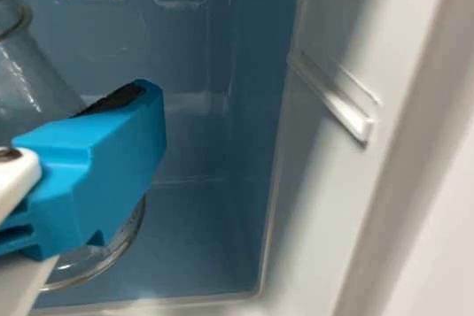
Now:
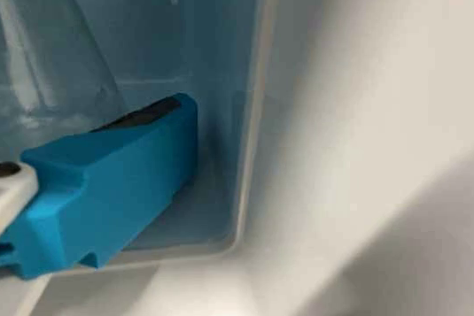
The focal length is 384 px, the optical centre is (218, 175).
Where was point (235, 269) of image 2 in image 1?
[259, 309]
